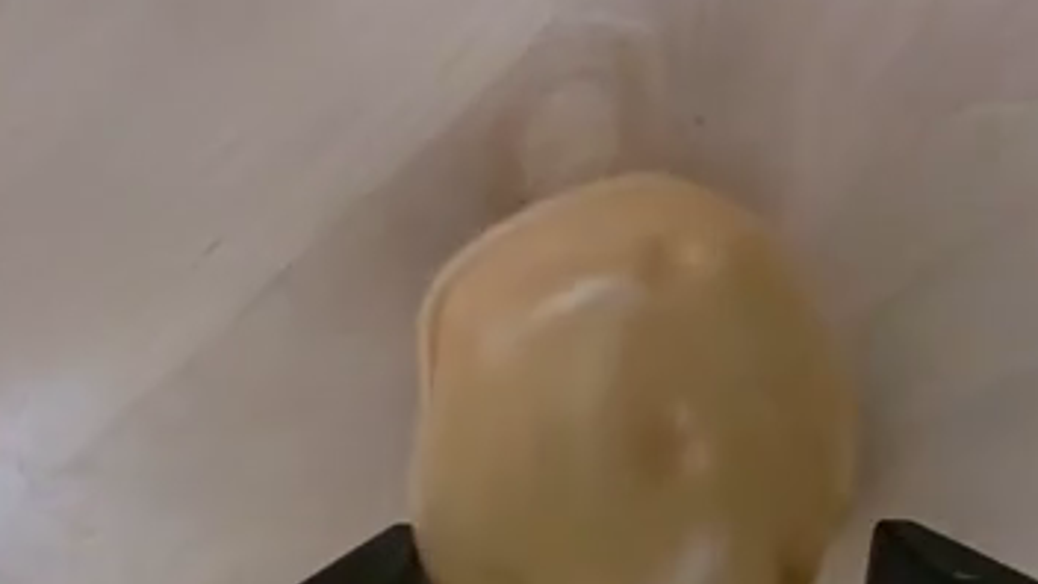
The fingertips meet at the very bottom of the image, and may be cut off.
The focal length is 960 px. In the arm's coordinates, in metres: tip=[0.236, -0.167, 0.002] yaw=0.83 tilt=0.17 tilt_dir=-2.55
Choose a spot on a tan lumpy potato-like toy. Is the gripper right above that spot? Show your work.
Tan lumpy potato-like toy: at (635, 426)
Where the gripper would land: (625, 562)
Gap right in the picture ≈ 0.002 m
Gap up in the picture ≈ 0.022 m
Picture right, in the arm's axes = (cos(yaw), sin(yaw)) = (cos(0.83), sin(0.83)) = (0.675, 0.738)
Picture up, in the arm's axes = (-sin(yaw), cos(yaw)) = (-0.738, 0.675)
Move = gap right × picture right + gap up × picture up = 0.002 × (0.675, 0.738) + 0.022 × (-0.738, 0.675) = (-0.015, 0.016) m
Target = tip + move = (0.236, -0.167) + (-0.015, 0.016) = (0.221, -0.151) m
Length of the move = √((-0.015)² + 0.016²) = 0.022 m
Lined up (within 0.02 m)? 0.022 ≥ 0.02, so no
